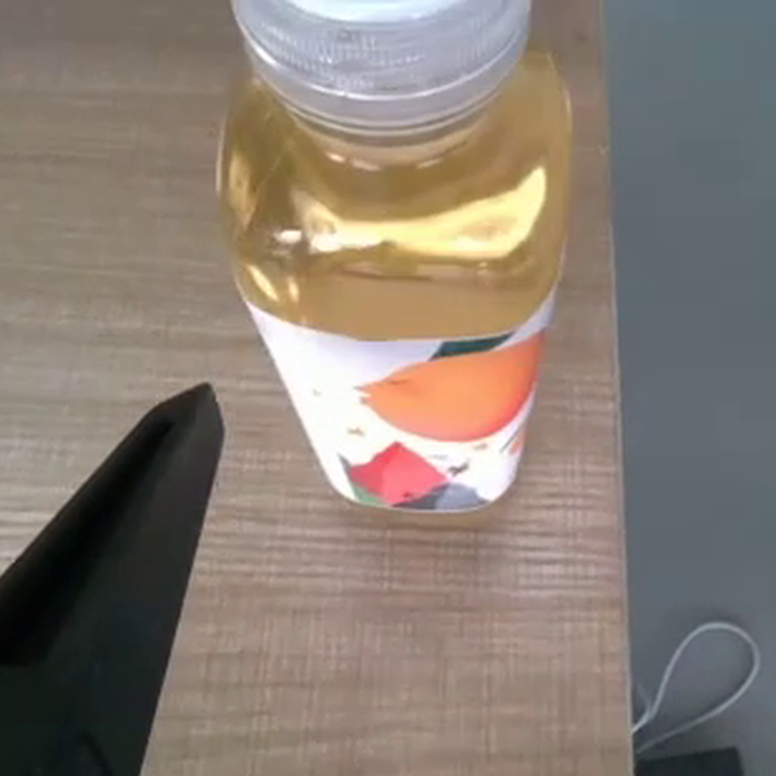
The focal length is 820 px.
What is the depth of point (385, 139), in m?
0.115
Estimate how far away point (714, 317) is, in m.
1.145
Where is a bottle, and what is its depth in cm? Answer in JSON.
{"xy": [395, 139], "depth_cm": 11.5}
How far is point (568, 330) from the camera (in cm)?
29.2
